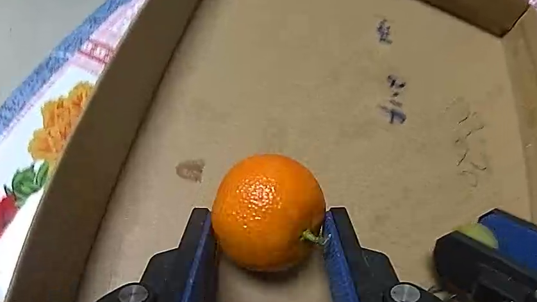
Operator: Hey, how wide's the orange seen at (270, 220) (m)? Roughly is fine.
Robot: About 0.03 m.
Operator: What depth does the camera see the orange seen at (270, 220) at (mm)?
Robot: About 105 mm.
